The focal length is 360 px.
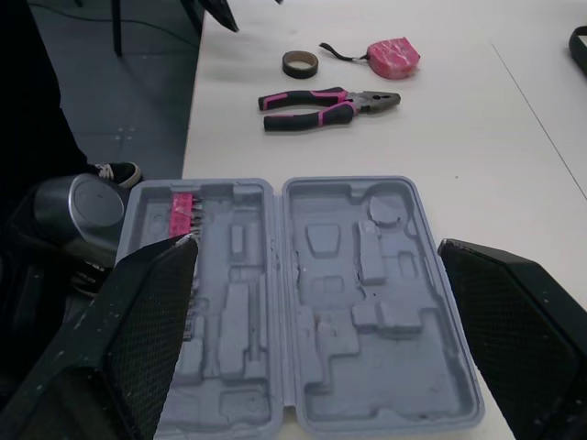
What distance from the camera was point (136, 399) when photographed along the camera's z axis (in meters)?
0.062

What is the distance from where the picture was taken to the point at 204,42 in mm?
444

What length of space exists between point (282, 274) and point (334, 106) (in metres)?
0.191

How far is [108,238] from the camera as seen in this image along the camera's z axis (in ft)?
1.206

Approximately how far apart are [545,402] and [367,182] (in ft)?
0.866

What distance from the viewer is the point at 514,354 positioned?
7.0 centimetres

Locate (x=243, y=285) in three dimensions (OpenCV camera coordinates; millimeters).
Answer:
(-37, 45, 263)

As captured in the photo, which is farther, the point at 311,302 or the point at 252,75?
the point at 252,75

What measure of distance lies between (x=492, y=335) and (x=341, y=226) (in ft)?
0.750

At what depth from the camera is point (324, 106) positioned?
38.6 centimetres

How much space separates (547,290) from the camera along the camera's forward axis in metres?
0.066

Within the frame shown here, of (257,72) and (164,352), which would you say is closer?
(164,352)

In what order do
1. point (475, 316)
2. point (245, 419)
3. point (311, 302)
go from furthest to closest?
point (311, 302) > point (245, 419) > point (475, 316)

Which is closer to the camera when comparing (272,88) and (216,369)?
(216,369)

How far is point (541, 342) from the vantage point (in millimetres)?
62

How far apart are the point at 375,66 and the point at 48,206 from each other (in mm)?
383

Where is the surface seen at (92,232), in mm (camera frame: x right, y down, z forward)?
(-201, 7, 355)

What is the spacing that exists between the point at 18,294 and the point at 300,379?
0.234m

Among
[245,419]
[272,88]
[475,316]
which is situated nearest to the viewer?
[475,316]

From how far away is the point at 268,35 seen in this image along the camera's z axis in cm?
45.8

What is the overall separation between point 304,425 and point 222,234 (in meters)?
0.151

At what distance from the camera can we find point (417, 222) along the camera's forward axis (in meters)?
0.305

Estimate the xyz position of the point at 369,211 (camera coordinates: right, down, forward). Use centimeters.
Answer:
(6.5, -1.2, 31.3)
